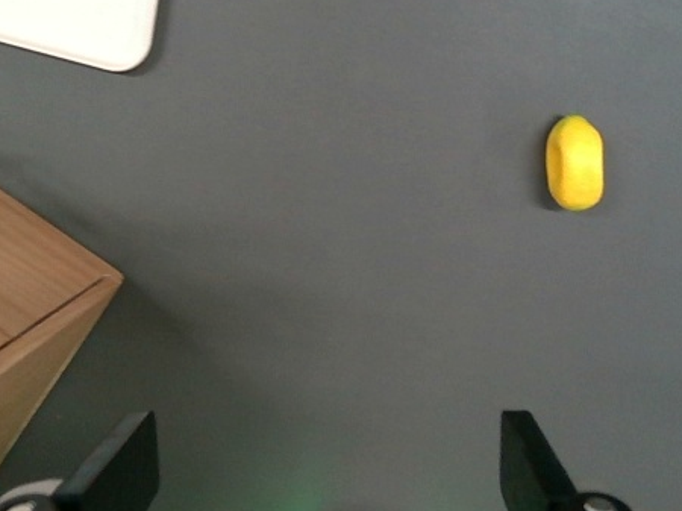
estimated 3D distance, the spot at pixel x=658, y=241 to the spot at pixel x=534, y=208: 5.1 inches.
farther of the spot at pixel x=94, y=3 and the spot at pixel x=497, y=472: The spot at pixel x=497, y=472.
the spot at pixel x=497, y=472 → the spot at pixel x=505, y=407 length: 3.2 inches.
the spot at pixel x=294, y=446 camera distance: 25.8 inches.
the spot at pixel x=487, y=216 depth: 22.2 inches.
